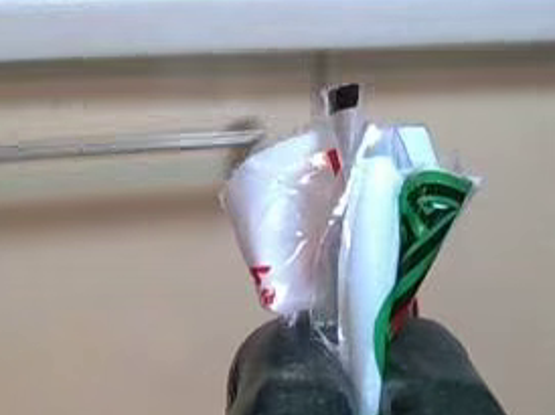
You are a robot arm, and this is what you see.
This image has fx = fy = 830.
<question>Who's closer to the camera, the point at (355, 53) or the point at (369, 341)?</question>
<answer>point at (369, 341)</answer>
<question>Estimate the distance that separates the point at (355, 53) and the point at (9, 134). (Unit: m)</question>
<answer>0.240</answer>
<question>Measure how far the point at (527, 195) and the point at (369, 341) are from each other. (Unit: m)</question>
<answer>0.592</answer>
